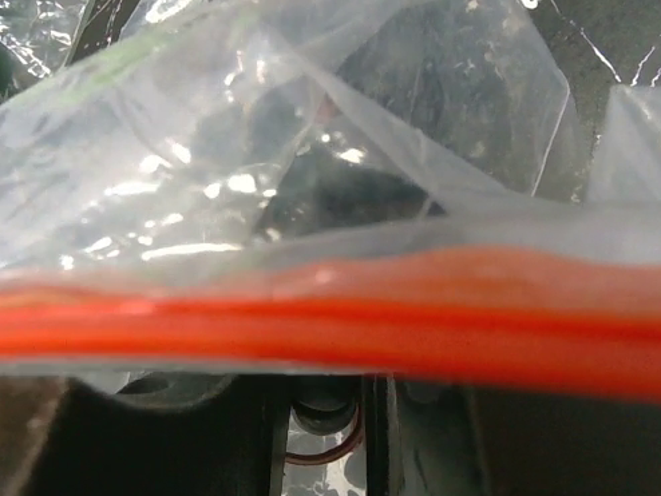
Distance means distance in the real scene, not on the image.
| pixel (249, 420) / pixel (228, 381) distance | 0.6 cm. |
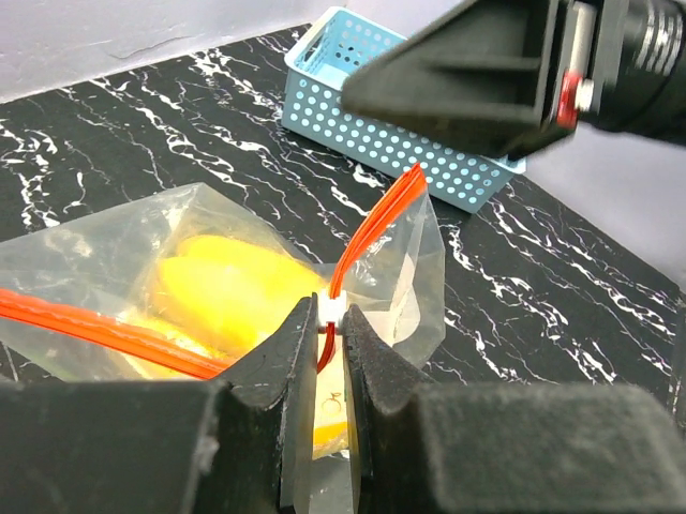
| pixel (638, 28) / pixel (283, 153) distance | 37.0 cm. |
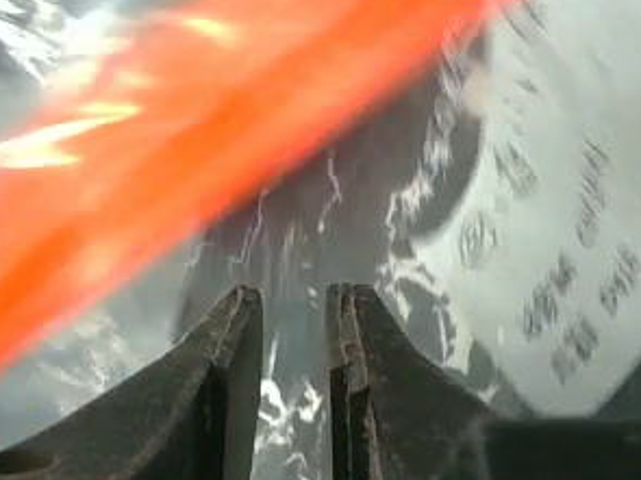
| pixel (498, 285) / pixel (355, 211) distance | 4.8 cm. |
